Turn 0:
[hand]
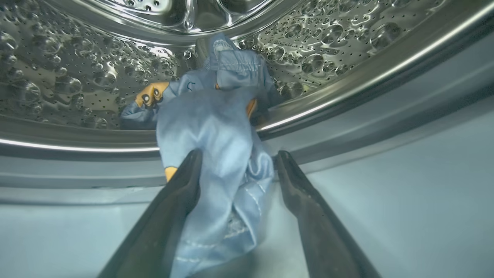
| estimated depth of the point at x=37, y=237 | 0.097 m |
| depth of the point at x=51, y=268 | 0.095 m |
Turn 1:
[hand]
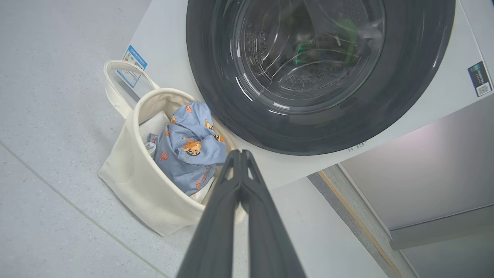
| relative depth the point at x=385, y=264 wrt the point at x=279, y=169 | 1.010 m |
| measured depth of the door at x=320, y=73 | 0.438 m |
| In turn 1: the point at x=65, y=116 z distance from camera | 0.468 m |
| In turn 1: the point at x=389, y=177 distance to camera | 1.543 m |
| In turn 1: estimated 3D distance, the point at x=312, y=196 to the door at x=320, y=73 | 1.017 m |
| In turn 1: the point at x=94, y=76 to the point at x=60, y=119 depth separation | 0.128 m |
